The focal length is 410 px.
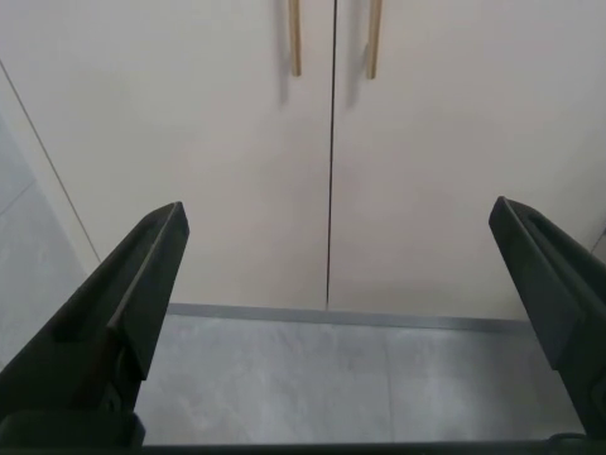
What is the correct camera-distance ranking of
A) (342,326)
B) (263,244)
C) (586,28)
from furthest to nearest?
(342,326)
(263,244)
(586,28)

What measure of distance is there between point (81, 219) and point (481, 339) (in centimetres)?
80.5

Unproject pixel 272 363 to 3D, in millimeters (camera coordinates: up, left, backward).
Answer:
(-280, 63, -849)

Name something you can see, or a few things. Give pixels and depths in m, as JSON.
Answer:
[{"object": "cabinet doors", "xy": [331, 139], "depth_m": 0.540}]

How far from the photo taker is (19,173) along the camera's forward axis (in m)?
0.59

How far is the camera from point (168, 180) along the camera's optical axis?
23.83 inches

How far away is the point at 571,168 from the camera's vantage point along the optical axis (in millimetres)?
531

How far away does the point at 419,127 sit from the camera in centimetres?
51.2

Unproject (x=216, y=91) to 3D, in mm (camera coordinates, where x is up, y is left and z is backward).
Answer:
(165, 105, -505)

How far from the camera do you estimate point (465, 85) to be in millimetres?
471

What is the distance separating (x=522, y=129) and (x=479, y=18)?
0.500 feet

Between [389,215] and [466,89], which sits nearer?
[466,89]

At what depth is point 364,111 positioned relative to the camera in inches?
19.93

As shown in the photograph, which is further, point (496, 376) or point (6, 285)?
point (496, 376)

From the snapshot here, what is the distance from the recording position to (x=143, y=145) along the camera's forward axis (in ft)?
1.86

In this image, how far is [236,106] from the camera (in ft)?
1.69

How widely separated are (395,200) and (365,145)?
0.10 m

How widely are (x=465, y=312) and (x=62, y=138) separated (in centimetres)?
72.4
